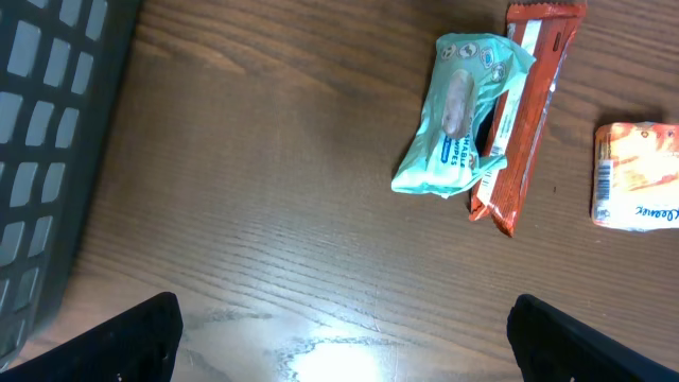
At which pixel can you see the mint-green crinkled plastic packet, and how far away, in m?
[458, 118], 0.226 m

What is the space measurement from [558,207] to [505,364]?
13.3cm

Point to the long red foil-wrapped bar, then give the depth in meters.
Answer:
(527, 118), 0.232 meters

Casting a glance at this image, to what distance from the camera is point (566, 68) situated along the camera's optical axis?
265 millimetres

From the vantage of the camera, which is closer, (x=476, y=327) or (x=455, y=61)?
(x=455, y=61)

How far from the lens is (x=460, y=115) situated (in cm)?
22.6

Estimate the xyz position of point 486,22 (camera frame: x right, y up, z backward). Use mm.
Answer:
(111, 131, -264)

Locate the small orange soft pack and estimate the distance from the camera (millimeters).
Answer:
(637,175), 242 millimeters

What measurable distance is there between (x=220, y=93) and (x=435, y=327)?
25.1 cm

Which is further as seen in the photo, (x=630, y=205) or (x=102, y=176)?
(x=102, y=176)

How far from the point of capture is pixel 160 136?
269 mm

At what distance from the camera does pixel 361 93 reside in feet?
0.875

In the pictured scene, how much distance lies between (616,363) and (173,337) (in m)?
0.104

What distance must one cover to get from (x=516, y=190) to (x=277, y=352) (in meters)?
0.220

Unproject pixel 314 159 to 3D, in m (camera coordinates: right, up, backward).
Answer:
(-0.021, 0.025, -0.269)

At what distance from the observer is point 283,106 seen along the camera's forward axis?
10.53 inches

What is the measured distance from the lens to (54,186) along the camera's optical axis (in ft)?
0.722

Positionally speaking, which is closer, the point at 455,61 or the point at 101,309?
the point at 455,61

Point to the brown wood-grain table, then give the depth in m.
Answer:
(245, 191), 0.271 m

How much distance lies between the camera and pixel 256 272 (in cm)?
27.4

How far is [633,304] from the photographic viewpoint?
27.3 centimetres
